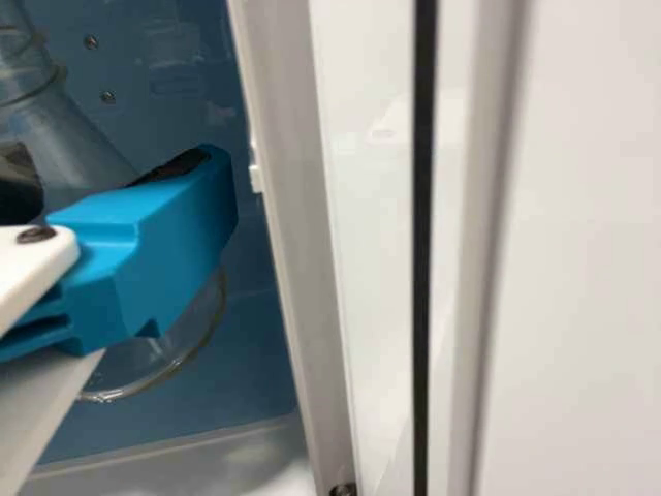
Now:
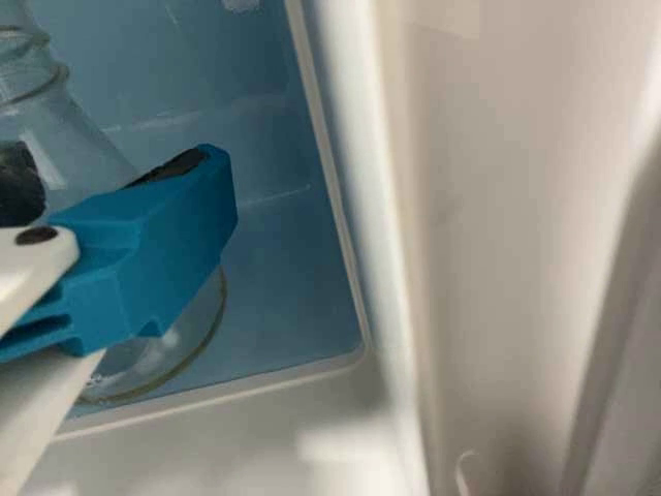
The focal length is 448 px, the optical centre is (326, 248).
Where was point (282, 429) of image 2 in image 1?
[231, 466]
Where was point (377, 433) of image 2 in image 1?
[296, 469]
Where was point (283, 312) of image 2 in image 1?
[239, 385]
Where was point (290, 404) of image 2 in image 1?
[238, 450]
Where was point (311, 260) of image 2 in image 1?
[263, 347]
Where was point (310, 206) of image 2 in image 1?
[266, 304]
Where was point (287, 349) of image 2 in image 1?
[240, 412]
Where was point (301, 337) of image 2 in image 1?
[250, 403]
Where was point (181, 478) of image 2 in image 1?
out of view
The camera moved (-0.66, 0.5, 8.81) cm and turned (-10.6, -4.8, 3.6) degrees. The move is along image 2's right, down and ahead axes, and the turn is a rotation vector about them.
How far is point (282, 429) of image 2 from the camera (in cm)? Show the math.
Same point in image 1: (231, 466)
Lens distortion: small
With the camera's turn undone = (231, 466) rotated by (10.6, 4.8, -3.6) degrees = (285, 373)
Disparity in y = 373 - 429 = -56 px
Pixels from centre = 373 - 248 = 125 px
Depth = (focal length * move down - pixels from centre * move ahead) / disparity = (448 * 0.5 - 125 * 8.81) / (-56) = (224 - 1101.25) / (-56) = -877.25 / (-56) = 15.7 cm
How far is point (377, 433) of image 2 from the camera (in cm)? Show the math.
Same point in image 1: (296, 469)
Lens distortion: small
With the camera's turn undone = (296, 469) rotated by (10.6, 4.8, -3.6) degrees = (345, 374)
Disparity in y = 374 - 433 = -59 px
Pixels from centre = 374 - 248 = 126 px
Depth = (focal length * move down - pixels from centre * move ahead) / disparity = (448 * 0.5 - 126 * 8.81) / (-59) = (224 - 1110.06) / (-59) = -886.06 / (-59) = 15.0 cm
